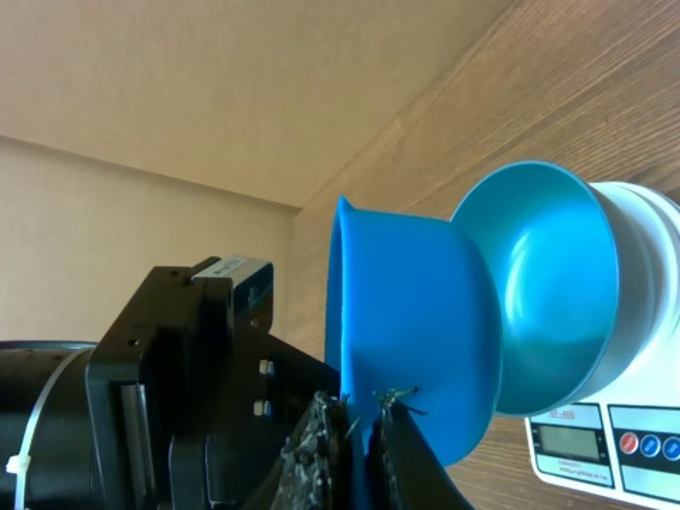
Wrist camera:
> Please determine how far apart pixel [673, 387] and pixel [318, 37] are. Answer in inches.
19.8 inches
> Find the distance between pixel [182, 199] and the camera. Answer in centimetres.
91.4 centimetres
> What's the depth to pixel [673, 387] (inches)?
10.4 inches
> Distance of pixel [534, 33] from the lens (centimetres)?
44.7 centimetres
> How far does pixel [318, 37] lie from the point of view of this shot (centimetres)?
55.2 centimetres
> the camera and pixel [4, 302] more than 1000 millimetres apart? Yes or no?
no
